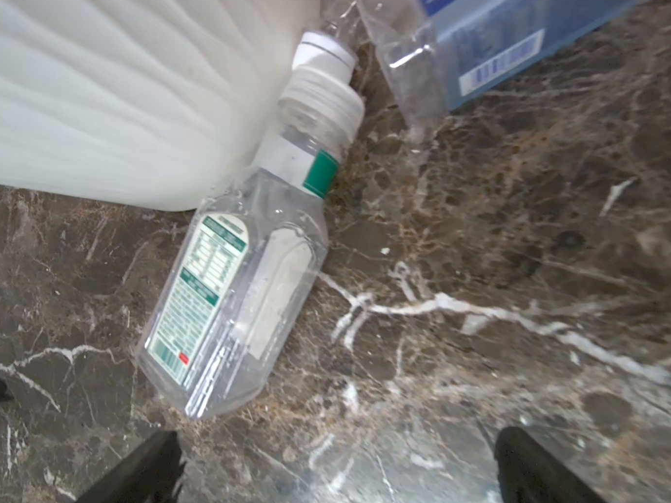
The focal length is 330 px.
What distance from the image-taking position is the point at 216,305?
14.9cm

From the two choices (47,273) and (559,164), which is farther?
(47,273)

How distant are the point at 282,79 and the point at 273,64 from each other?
0.01 m

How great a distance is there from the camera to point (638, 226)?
13.4 cm

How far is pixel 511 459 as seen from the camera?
0.275 ft

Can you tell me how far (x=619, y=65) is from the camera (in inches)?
5.58

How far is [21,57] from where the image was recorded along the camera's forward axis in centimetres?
10.4

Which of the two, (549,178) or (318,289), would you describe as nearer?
(549,178)

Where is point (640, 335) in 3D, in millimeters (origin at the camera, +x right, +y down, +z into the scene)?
(123, 32, 130)

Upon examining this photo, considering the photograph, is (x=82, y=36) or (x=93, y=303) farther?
(x=93, y=303)

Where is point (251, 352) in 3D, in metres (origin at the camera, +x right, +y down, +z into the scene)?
(-0.040, 0.045, 0.155)

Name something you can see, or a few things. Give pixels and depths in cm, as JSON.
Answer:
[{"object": "blue-labelled bottle", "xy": [503, 36], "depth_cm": 12.4}]

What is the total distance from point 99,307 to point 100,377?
0.05 m

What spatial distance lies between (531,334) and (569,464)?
5.1cm

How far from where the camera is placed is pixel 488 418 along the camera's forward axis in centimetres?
14.9

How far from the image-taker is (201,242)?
0.16 m

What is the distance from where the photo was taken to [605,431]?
13.1 centimetres

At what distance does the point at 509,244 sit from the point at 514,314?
0.099ft
